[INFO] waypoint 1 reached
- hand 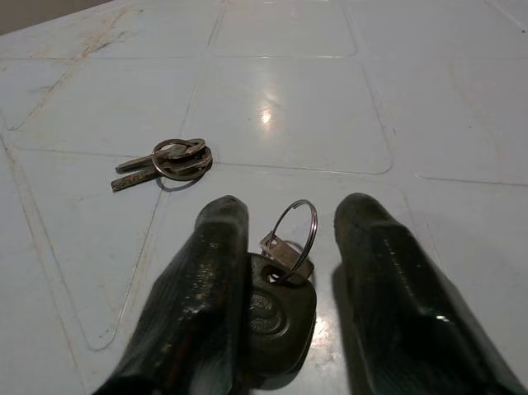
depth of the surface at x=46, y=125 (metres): 0.21
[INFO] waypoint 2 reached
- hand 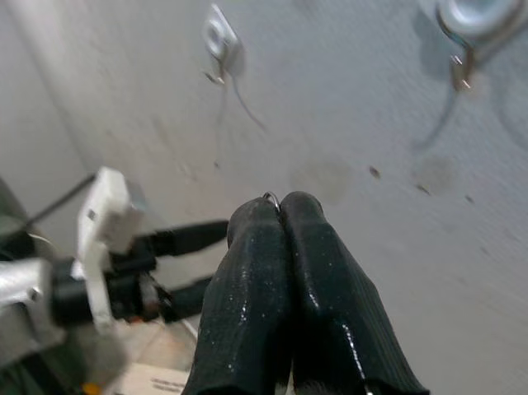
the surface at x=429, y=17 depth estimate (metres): 0.16
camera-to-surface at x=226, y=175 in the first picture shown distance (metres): 0.16
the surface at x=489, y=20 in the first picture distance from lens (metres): 0.26
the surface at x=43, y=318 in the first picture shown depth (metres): 0.12
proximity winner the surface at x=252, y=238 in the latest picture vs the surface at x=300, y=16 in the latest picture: surface at x=252, y=238 in the latest picture
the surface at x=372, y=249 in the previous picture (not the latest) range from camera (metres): 0.08
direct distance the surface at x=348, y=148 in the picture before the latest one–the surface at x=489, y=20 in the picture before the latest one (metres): 0.19
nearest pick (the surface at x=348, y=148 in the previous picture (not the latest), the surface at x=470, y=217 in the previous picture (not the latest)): surface at x=470, y=217 in the previous picture (not the latest)
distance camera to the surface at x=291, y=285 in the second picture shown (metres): 0.06
